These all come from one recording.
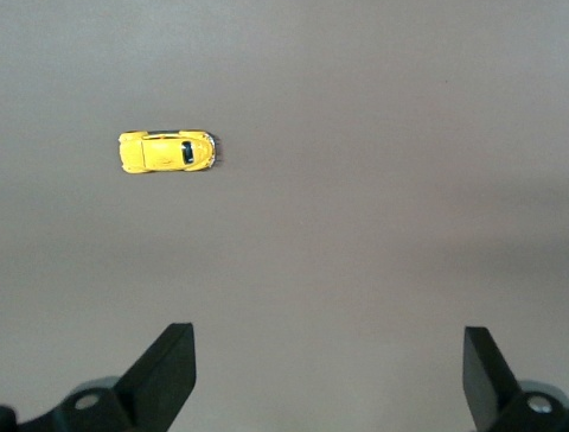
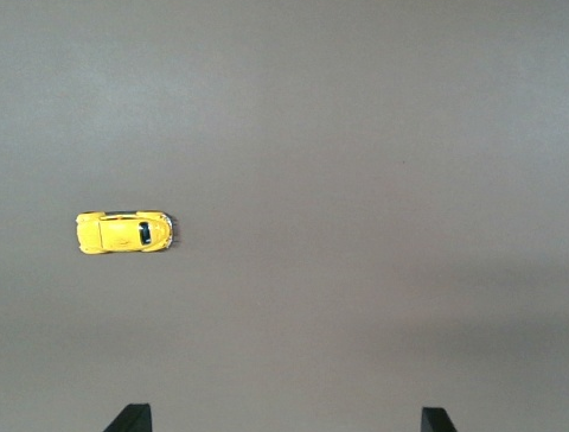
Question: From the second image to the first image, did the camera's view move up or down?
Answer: down

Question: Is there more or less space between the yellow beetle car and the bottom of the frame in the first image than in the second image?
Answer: more

